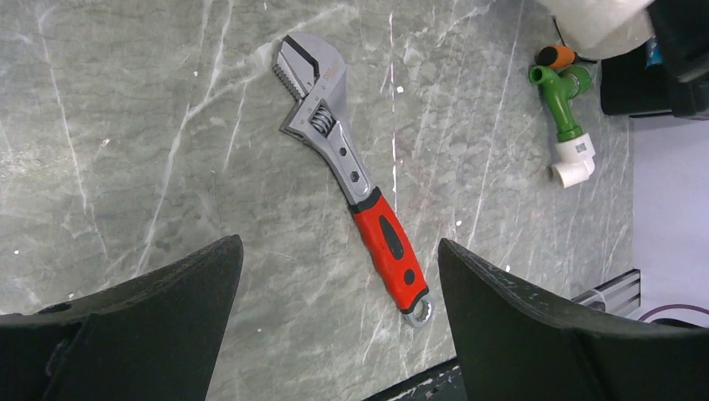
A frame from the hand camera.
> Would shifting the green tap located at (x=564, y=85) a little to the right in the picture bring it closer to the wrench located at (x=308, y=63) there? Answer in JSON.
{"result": "no"}
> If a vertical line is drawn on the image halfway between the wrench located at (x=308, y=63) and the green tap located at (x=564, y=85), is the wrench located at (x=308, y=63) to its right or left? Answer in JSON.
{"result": "left"}
